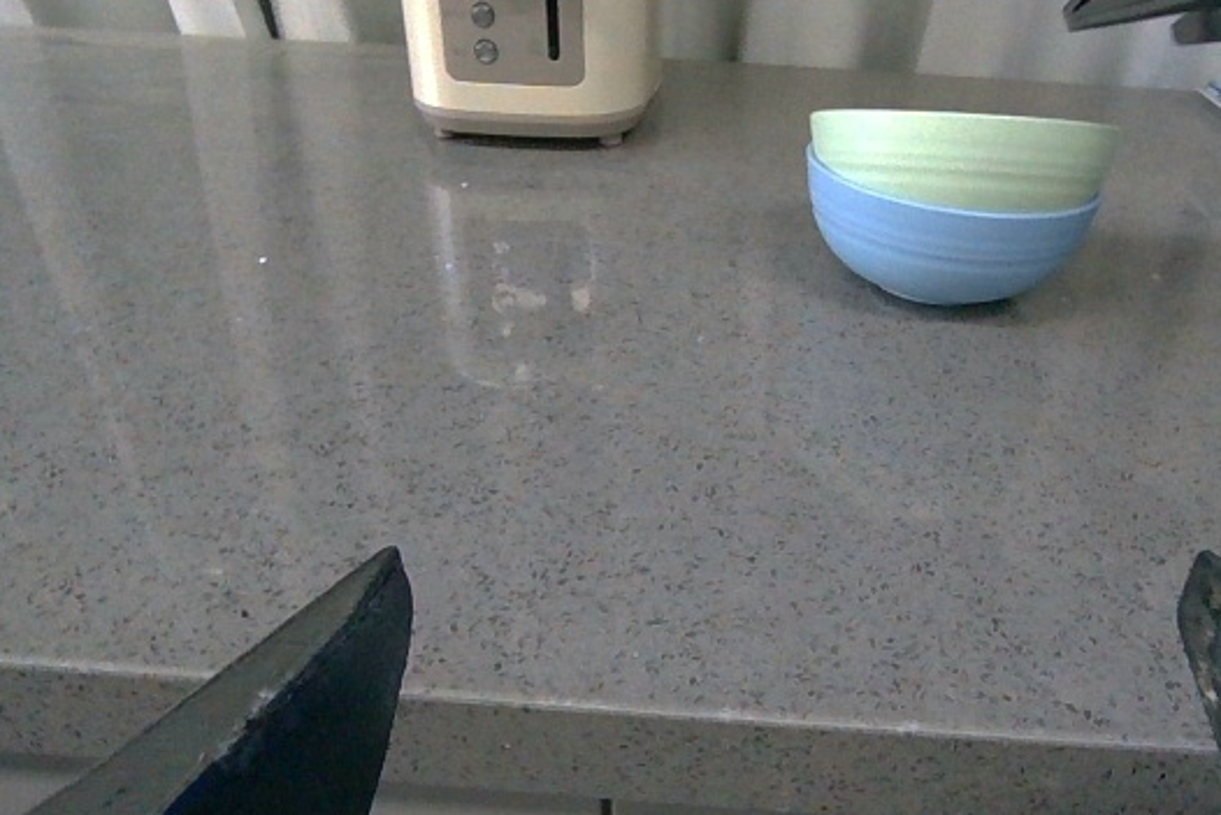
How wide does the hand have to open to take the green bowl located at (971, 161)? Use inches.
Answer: It's about 1.5 in across.
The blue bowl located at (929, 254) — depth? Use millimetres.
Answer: Looks like 379 mm.
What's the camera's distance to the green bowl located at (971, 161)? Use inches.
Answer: Close to 14.5 in.
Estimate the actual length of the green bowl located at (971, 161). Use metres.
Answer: 0.122 m or so.
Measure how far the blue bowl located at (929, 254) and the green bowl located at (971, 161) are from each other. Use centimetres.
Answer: Roughly 4.0 cm.
